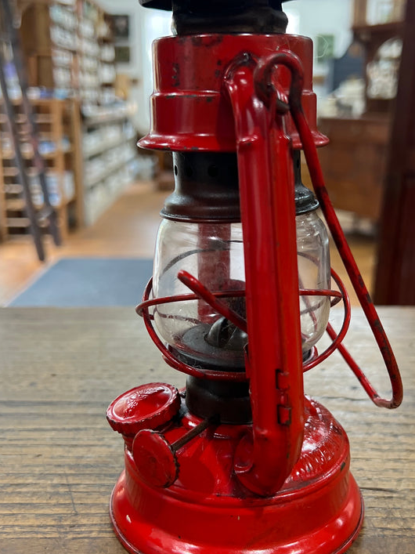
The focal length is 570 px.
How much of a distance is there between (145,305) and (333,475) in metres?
0.19

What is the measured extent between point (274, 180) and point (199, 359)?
183 mm

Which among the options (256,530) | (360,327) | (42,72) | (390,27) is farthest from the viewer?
(42,72)

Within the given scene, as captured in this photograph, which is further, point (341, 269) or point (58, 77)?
point (58, 77)

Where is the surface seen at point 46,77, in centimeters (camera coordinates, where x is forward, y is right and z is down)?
(422, -116, -145)

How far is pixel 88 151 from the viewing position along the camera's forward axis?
458cm

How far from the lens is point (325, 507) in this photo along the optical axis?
0.43 meters

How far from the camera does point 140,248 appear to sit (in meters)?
3.65

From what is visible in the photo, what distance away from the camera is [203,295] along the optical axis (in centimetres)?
39

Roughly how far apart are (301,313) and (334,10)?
282 inches

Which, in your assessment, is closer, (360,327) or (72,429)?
(72,429)

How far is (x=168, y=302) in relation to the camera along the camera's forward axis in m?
0.43

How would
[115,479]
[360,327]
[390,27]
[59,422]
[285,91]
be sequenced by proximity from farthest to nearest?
[390,27] → [360,327] → [59,422] → [115,479] → [285,91]

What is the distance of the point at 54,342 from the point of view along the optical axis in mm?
833

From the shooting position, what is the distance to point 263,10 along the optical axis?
372 millimetres

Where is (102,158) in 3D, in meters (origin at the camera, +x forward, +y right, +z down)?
(5.22, -0.94, -1.07)

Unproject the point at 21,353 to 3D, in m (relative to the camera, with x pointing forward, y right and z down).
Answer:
(0.79, -0.25, 0.10)

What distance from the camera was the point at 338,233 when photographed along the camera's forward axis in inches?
16.0

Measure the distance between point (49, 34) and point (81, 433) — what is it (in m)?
4.13

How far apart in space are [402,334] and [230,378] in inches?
20.3

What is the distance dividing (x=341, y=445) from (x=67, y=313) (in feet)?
1.98

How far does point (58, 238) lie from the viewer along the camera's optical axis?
356 centimetres

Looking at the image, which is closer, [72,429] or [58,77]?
[72,429]
